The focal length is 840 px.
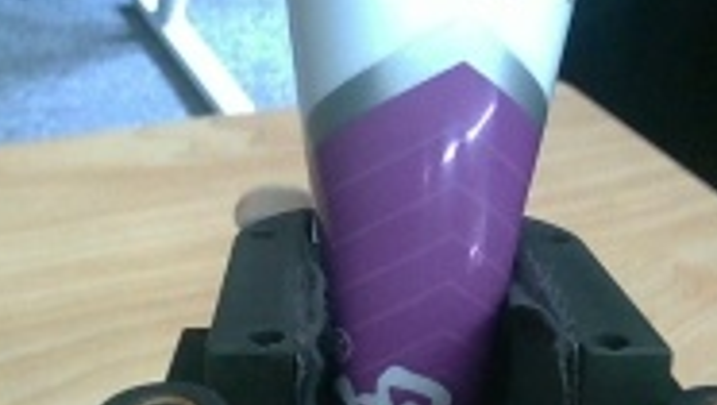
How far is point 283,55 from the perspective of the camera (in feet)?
6.057

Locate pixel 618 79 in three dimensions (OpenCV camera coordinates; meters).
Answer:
(0.463, -0.218, 1.533)

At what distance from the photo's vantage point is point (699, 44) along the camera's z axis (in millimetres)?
1383

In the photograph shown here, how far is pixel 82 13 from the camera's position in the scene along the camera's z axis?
5.875 feet

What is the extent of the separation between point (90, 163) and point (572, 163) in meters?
0.257

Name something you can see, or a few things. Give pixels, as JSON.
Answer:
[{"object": "toothpaste tube", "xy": [433, 210]}]

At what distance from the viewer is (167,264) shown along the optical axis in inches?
12.75

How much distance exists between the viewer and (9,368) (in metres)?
0.265

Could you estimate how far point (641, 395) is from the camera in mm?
74

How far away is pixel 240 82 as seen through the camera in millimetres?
1705

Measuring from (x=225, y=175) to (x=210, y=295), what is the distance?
8.0cm

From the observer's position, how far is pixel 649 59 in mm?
1469

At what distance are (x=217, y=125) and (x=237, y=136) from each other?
0.012 meters

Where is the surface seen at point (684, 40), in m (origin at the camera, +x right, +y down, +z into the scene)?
(0.529, -0.262, 1.406)

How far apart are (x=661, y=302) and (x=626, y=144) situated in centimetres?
14.7
